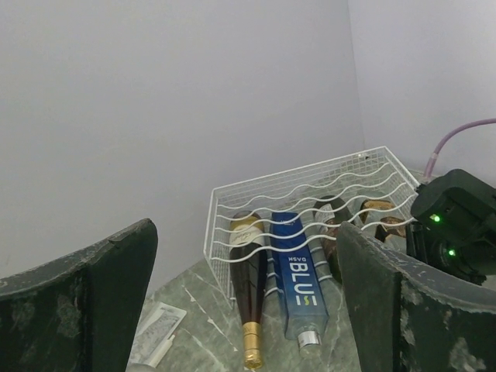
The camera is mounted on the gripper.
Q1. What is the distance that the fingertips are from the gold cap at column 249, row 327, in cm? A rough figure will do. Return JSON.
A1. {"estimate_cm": 42}

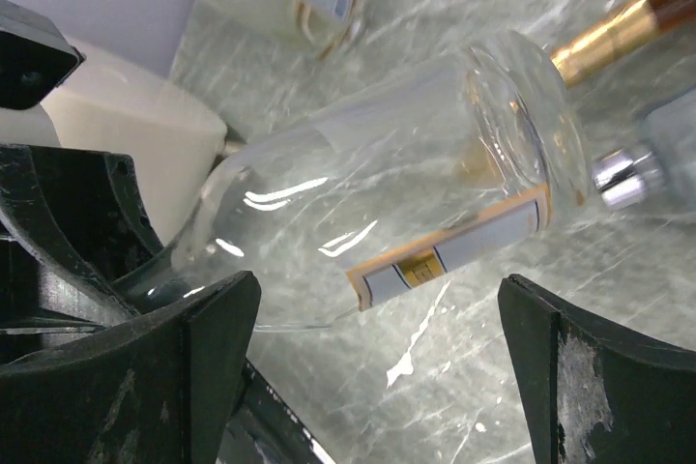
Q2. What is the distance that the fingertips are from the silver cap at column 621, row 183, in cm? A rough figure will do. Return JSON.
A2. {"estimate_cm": 16}

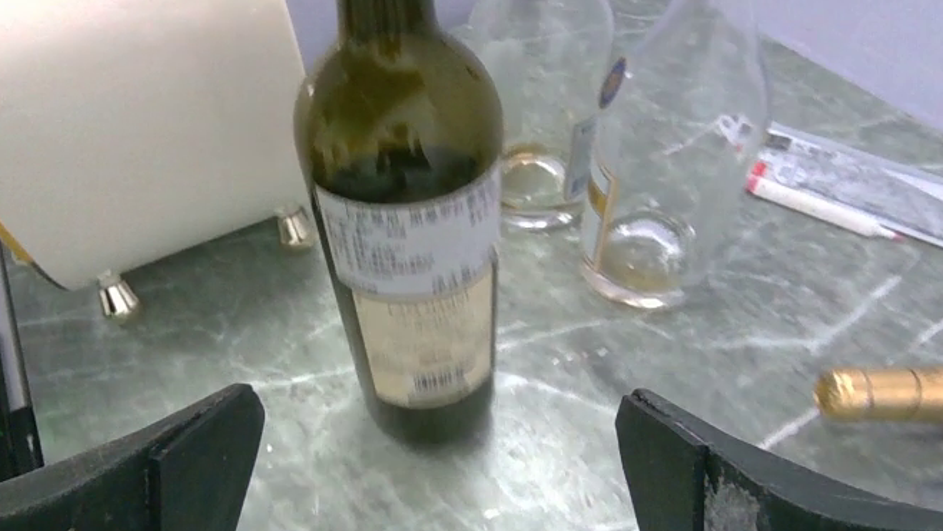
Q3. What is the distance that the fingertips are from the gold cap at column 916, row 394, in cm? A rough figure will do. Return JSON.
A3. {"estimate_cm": 29}

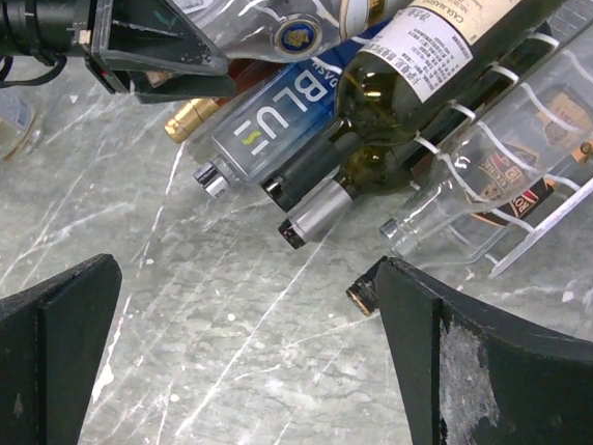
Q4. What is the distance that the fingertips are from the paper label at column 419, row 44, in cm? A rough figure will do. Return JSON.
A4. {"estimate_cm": 22}

